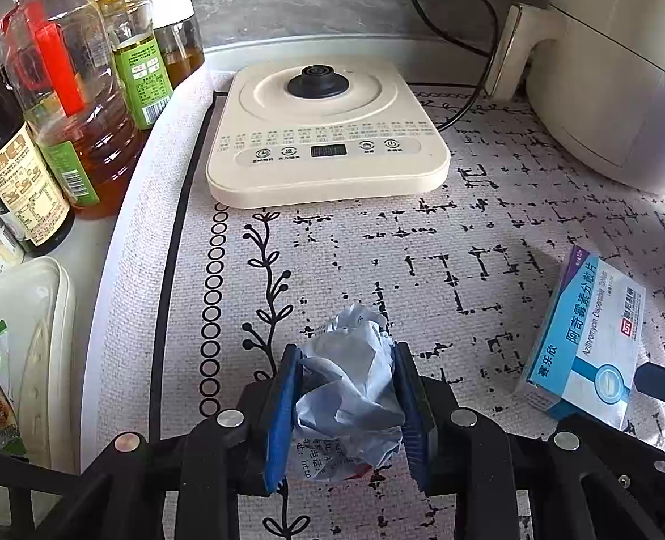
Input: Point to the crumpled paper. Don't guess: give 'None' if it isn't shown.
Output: (345, 391)
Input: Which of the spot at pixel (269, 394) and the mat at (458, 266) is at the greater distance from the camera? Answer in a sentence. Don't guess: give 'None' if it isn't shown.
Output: It would be the mat at (458, 266).
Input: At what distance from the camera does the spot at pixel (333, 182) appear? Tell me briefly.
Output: Around 209 millimeters.
